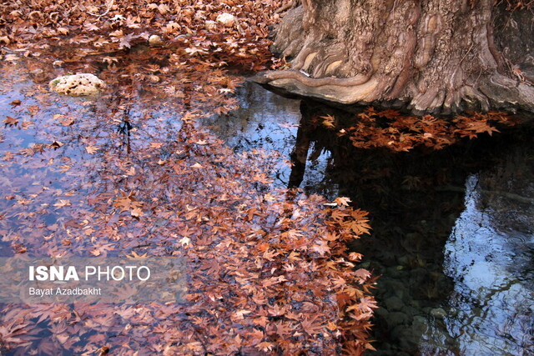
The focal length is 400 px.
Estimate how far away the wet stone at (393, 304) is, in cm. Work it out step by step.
Opposite edges: (384, 303), (403, 303)
Physical size ≈ 18.0 cm
Apparent size = 403 − 384 = 19 px
Distance from the camera = focal length × physical size ÷ apparent size = 400 × 18.0 ÷ 19 = 378.9 cm
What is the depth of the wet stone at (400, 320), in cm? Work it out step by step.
Opposite edges: (386, 321), (411, 318)
Physical size ≈ 22.8 cm
Apparent size = √((411 − 386)² + (321 − 318)²) = 25 px
Distance from the camera = focal length × physical size ÷ apparent size = 400 × 22.8 ÷ 25 = 364.8 cm
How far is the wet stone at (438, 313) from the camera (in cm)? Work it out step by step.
Opposite edges: (430, 313), (446, 313)
Physical size ≈ 14.9 cm
Apparent size = 446 − 430 = 16 px
Distance from the camera = focal length × physical size ÷ apparent size = 400 × 14.9 ÷ 16 = 372.5 cm
